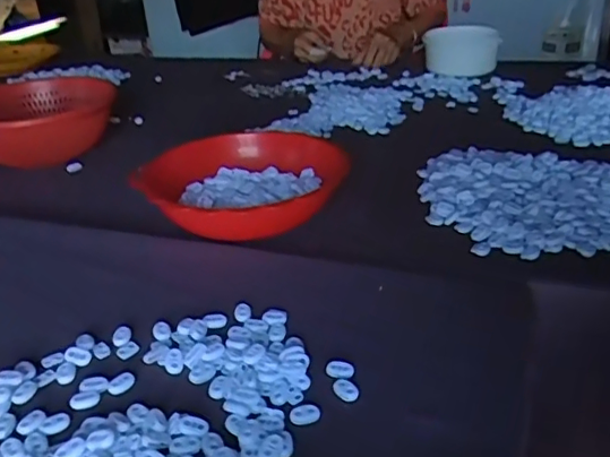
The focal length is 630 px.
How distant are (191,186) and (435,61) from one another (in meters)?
0.850

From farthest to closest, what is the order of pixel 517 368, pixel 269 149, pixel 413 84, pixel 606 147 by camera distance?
pixel 413 84, pixel 606 147, pixel 269 149, pixel 517 368

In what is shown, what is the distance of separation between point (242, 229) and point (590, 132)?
57.9 cm

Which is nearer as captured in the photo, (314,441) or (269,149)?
(314,441)

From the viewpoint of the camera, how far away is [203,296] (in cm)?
62.7

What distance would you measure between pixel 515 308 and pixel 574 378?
92 mm

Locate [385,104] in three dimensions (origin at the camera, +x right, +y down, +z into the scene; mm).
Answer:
(144, -221, 1127)

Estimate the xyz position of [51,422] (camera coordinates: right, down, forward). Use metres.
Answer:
(-0.191, 0.146, 0.476)

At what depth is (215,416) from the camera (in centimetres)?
47.8

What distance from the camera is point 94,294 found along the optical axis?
63.3cm

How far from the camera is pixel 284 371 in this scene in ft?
1.670

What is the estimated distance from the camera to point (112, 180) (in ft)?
3.292

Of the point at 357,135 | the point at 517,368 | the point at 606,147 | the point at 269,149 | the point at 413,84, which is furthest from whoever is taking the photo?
the point at 413,84

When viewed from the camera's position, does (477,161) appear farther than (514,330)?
Yes

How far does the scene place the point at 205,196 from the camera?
79.4 centimetres

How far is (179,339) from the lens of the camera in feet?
1.821

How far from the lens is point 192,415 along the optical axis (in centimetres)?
47.1

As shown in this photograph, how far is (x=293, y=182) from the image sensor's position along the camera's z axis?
0.795m

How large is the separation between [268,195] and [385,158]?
1.074 feet

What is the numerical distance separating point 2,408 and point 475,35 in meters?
1.099

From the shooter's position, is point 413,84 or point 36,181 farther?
point 413,84

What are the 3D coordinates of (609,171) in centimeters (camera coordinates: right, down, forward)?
(38.5, -7.2, 79.8)

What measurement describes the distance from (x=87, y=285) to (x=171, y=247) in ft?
0.339
